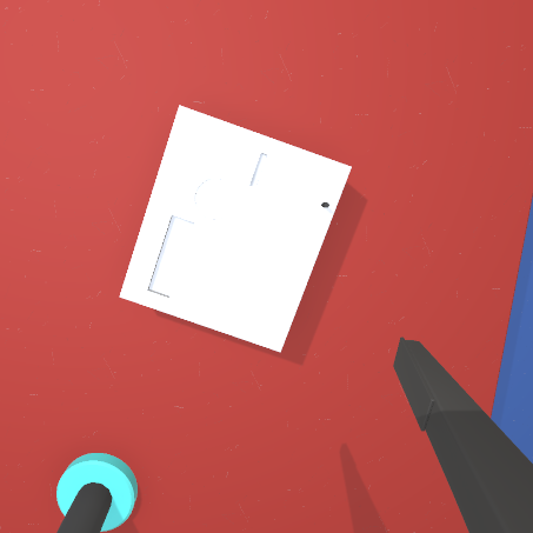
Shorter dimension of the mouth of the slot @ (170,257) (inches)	0.9
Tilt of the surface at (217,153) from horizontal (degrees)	0
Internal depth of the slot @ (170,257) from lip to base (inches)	0.3
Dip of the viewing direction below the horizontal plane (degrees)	81
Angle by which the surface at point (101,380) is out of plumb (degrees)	90
